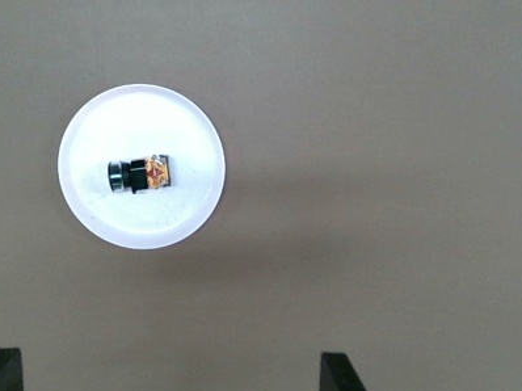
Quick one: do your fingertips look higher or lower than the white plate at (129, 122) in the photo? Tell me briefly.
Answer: In the photo, the fingertips appear lower than the white plate at (129, 122).
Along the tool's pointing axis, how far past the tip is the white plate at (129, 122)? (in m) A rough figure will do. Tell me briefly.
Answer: Roughly 0.42 meters ahead of the tips.
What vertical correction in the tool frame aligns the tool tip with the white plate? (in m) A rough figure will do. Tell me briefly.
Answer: About 0.08 meters up.
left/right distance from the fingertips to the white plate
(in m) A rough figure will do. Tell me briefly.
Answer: Estimate: 0.08 meters to the left.
